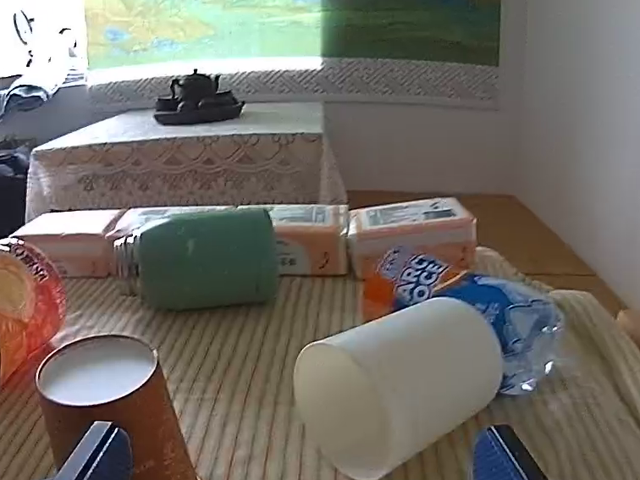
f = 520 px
If something struck the snack bag at (525, 318) on its right as seen in the photo, would the snack bag at (525, 318) move toward the middle or the edge of the frame?
The middle
If the brown paper cup at (107, 376) drifted to the right in the image and the white paper cup at (393, 383) didn't move, would the two get closer horizontally?
Yes
If this photo were mirrored by mistake, on which side of the brown paper cup at (107, 376) would the white paper cup at (393, 383) appear, left or right?
Left
